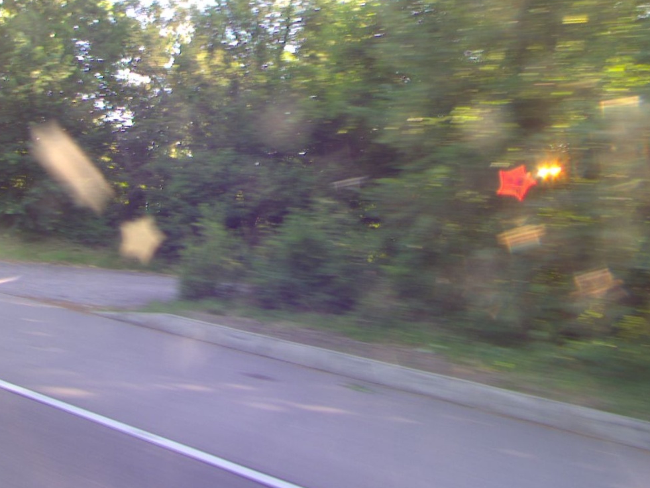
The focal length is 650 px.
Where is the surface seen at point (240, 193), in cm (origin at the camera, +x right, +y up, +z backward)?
(-250, 142, -1895)

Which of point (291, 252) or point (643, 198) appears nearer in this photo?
point (643, 198)

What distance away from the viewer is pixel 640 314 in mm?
10886

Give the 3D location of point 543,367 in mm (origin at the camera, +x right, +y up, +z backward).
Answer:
(2938, -1635, -9614)

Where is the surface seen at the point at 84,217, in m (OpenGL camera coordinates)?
(-7.79, 0.82, -20.32)

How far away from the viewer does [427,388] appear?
8.95 m

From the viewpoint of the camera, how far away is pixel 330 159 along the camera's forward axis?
21.8m

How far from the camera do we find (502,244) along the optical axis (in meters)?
12.2

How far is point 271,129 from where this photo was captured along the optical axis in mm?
22554

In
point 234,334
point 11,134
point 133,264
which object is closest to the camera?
point 234,334

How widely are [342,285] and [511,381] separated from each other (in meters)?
4.03

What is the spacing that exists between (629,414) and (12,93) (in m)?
17.9

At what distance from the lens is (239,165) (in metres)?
22.5

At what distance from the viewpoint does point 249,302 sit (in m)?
12.2

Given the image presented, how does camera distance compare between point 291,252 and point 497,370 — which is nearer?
point 497,370

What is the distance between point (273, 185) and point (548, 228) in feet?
31.1

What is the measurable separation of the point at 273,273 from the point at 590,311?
5.49 meters

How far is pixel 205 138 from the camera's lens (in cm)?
2595

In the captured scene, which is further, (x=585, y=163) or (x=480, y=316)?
(x=480, y=316)

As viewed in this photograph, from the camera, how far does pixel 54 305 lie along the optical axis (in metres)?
12.0

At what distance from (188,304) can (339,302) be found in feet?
9.14

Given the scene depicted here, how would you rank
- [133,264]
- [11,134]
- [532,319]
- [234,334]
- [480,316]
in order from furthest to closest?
[11,134] → [133,264] → [532,319] → [480,316] → [234,334]

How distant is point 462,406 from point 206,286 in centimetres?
557
